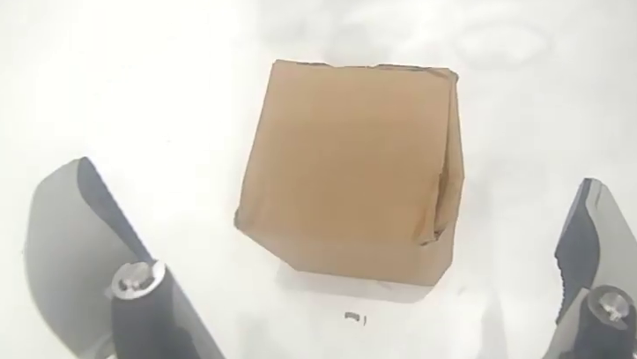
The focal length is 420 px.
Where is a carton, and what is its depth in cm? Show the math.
Location: (353, 175)
Opposite edges: (249, 155), (462, 181)
Span in pixels = √((462 - 249)² + (181 - 155)²) = 215 px
Real span ≈ 8.6 cm
Depth = focal length × real span / span in pixels = 420 × 8.6 / 215 = 16.8 cm
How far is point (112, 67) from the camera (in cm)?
31.5
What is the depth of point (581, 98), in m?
0.267
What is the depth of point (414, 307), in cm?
22.0
